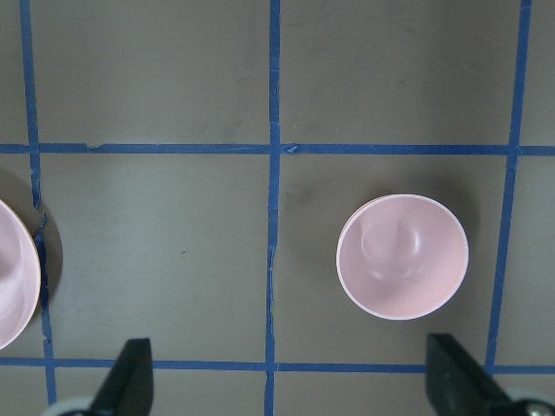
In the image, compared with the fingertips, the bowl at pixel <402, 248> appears higher.
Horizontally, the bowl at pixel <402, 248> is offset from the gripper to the right.
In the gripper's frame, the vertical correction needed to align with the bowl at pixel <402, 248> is 1.6in down.
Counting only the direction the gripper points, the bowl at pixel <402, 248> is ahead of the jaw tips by 11.9in.
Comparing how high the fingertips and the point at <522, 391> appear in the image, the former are higher.
